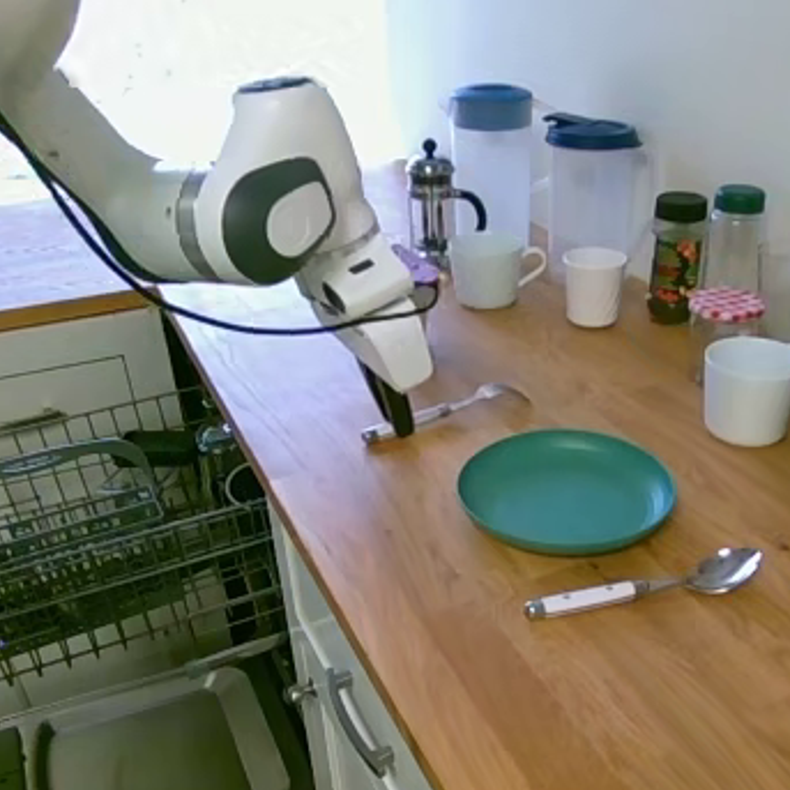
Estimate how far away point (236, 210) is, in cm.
64.1
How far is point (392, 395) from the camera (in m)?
0.87
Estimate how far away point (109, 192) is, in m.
0.68
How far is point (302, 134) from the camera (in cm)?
68.7
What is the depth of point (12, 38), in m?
0.49
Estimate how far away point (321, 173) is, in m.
0.69
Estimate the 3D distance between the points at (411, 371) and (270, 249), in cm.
16.4
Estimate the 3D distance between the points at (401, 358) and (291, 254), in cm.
13.2
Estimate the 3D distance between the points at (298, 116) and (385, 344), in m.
0.19
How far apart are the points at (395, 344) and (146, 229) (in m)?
0.21
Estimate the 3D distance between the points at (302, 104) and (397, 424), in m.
0.32
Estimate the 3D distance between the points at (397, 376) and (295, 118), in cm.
21.6
